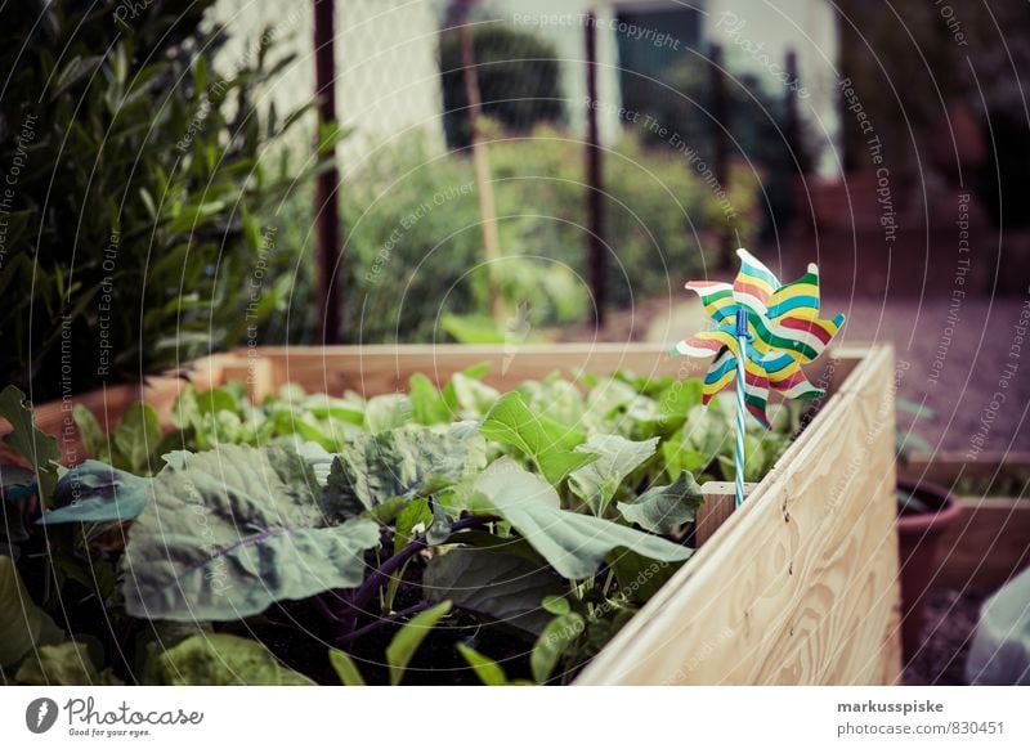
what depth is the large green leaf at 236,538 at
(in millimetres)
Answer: It's roughly 1346 mm from the lens.
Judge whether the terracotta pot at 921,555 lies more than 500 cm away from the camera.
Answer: No
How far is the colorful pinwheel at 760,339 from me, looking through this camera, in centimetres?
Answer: Around 157.6 cm.
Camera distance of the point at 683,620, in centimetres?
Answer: Looks like 124.1 cm.
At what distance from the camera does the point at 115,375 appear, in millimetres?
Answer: That's 2004 mm.
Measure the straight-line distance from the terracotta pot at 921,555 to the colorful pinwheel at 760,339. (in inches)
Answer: Roughly 29.8 in in a straight line.
